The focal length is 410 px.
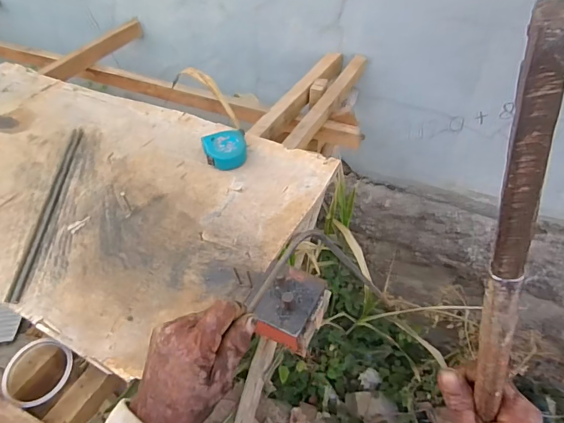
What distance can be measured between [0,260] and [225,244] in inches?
14.36

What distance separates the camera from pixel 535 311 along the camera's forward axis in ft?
4.935

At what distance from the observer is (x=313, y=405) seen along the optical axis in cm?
184.1

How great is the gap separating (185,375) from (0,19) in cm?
228.4

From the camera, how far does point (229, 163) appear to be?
771 millimetres

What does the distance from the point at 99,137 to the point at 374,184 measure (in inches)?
41.51

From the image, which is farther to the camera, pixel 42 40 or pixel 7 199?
pixel 42 40

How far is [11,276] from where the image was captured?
24.63 inches

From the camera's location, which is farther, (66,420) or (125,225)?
(125,225)

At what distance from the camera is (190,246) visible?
2.155ft

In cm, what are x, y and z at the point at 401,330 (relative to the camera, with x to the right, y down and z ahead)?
(51.2, 51.4, 177.5)

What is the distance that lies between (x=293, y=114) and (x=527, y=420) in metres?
0.899

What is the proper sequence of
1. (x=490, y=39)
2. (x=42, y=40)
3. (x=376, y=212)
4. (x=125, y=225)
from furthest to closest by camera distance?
(x=42, y=40)
(x=376, y=212)
(x=490, y=39)
(x=125, y=225)

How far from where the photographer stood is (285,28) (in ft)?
4.185

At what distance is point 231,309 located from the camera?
1.184ft

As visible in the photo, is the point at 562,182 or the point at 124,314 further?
the point at 562,182

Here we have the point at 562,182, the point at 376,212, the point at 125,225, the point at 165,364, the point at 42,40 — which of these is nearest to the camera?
the point at 165,364

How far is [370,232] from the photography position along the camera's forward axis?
5.352ft

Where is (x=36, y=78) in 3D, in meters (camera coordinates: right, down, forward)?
(-0.654, -0.356, 1.057)

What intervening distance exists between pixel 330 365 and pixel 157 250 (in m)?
1.377

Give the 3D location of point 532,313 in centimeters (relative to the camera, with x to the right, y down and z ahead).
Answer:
(91.2, 37.2, 151.3)

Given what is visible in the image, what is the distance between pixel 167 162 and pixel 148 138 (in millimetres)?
94

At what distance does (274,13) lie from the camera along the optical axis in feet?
4.122
